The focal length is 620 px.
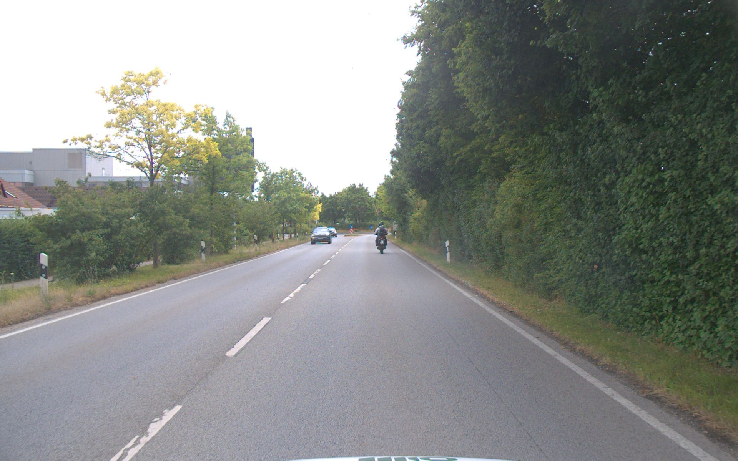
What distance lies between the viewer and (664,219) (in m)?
7.66

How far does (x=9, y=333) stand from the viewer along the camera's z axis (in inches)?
374

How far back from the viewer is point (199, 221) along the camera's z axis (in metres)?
28.9

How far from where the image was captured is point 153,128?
74.2ft

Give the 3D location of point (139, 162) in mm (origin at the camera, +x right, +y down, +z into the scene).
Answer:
(-8737, -2263, 23042)

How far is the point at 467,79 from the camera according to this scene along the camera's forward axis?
1131cm

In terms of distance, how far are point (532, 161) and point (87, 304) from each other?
961cm

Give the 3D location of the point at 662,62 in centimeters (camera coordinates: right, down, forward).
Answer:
(305, -167, 660)

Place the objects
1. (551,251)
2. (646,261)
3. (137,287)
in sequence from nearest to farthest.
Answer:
1. (646,261)
2. (551,251)
3. (137,287)

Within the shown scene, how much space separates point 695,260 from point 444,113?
556 inches

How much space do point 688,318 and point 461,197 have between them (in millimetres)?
14643

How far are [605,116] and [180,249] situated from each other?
2135 centimetres

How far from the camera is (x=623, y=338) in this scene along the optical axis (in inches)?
321

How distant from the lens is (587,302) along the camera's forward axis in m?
10.9

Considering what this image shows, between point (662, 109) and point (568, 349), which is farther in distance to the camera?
point (568, 349)

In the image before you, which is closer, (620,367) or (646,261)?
(620,367)

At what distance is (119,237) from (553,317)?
1302 centimetres

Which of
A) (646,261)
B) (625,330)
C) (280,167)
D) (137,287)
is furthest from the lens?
(280,167)

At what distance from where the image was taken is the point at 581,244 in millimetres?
10323

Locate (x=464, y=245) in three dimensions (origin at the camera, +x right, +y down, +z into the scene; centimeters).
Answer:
(369, 74, 2565)

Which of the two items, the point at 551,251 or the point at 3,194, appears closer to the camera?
the point at 551,251

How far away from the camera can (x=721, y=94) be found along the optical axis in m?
6.43

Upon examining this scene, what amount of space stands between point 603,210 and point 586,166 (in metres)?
0.70
